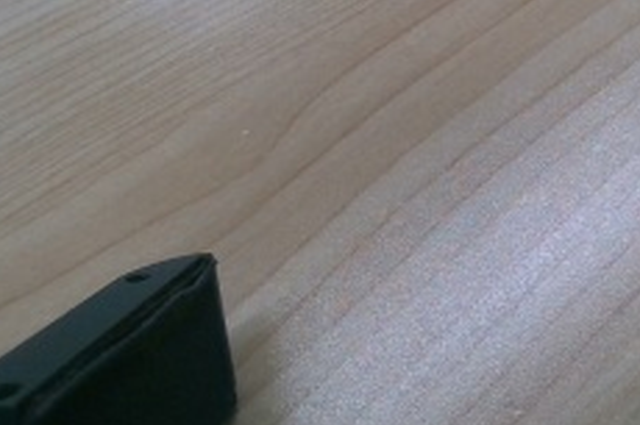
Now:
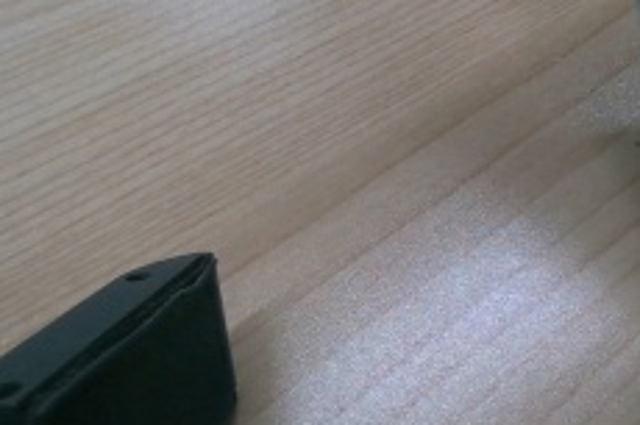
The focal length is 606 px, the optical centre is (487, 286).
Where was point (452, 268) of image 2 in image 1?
[603, 8]
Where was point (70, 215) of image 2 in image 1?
out of view
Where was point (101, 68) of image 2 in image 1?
out of view
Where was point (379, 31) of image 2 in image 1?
out of view
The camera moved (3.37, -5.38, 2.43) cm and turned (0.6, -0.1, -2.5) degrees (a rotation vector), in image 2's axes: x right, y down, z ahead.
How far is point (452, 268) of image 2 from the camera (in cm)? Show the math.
Same point in image 1: (603, 8)
Lens distortion: small
Corrected for the turn = (603, 8) rotated by (-0.6, 0.1, 2.5) degrees = (615, 21)
Shift in y = 21 - 268 = -247 px
Pixels from centre = 21 - 286 = -265 px
Depth = (focal length * move down - pixels from centre * move ahead) / shift = (606 * (-5.38) - (-265) * 2.43) / (-247) = (-3260.28 - (-643.95)) / (-247) = -2616.33 / (-247) = 10.6 cm
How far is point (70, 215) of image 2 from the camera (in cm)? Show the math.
Same point in image 1: out of view, so can't triangulate
Depth by eye ≈ 10.6 cm
